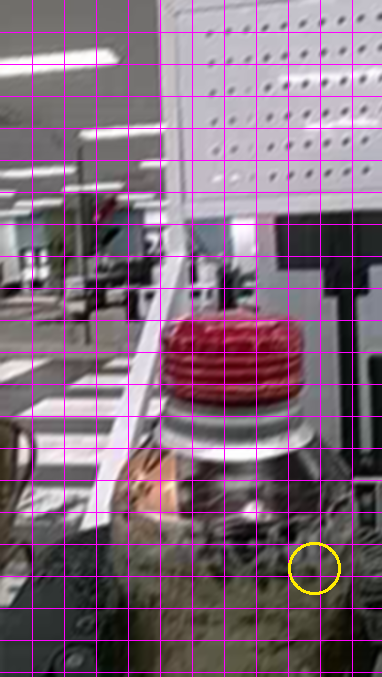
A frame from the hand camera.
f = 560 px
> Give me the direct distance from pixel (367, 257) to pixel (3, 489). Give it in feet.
Approximately 4.3 feet
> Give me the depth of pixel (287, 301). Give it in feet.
Approximately 7.1 feet
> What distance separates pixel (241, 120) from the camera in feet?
Approximately 1.6 feet
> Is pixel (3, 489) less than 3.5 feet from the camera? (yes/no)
No
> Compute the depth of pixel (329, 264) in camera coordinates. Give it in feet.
Approximately 4.4 feet
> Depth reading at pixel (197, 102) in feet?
Approximately 1.6 feet
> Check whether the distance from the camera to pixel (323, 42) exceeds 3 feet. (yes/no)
No
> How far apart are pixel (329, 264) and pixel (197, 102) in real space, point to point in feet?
Approximately 3.1 feet
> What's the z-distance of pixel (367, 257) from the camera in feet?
Approximately 4.4 feet
